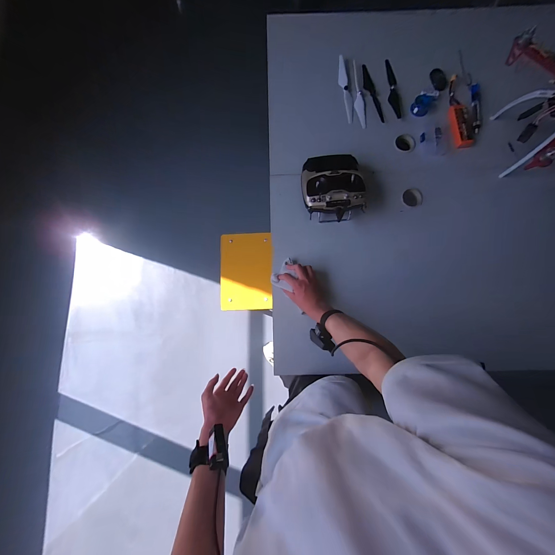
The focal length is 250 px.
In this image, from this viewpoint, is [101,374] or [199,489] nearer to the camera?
[199,489]

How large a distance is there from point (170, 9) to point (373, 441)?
1362 millimetres

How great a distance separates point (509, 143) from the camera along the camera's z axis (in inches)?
30.87

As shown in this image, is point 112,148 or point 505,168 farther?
point 112,148

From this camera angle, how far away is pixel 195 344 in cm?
150.5

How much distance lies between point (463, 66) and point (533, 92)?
232 millimetres

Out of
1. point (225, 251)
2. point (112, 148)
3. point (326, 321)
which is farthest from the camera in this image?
point (112, 148)

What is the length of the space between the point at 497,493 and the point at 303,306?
1.750 ft

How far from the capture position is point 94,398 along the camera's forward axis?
1448 millimetres

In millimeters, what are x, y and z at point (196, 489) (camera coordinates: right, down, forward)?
(-136, 357, 424)

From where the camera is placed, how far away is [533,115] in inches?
27.75

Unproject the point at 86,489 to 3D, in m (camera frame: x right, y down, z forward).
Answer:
(-1.036, 1.146, 1.365)

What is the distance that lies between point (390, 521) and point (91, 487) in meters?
1.88

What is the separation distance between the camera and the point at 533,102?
2.329ft

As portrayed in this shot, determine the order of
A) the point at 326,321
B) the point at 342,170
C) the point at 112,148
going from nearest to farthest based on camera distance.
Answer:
the point at 326,321 < the point at 342,170 < the point at 112,148

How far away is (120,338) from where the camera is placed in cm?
147.6

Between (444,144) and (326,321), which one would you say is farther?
(444,144)

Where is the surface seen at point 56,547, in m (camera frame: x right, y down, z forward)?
(-1.118, 1.366, 1.277)

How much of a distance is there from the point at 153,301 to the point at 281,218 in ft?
3.60

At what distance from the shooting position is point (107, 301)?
1.44 m

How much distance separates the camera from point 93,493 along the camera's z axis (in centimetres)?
136.3

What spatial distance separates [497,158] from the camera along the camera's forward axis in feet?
2.70

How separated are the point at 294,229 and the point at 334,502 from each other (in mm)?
633
